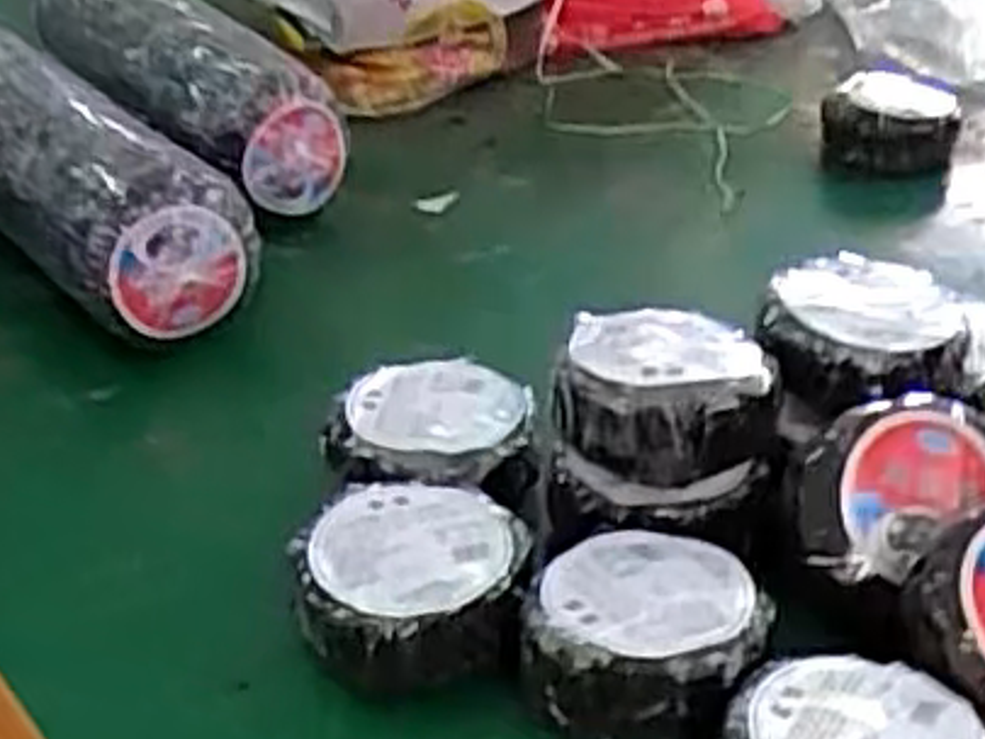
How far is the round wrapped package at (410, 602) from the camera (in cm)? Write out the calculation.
Edges: (289, 552), (532, 552)
Physical size ≈ 18.9 cm
Size in pixels = 532 − 289 = 243 px
Focal length ≈ 1440 px
Depth = focal length × physical size / size in pixels = 1440 × 18.9 / 243 = 112.0 cm
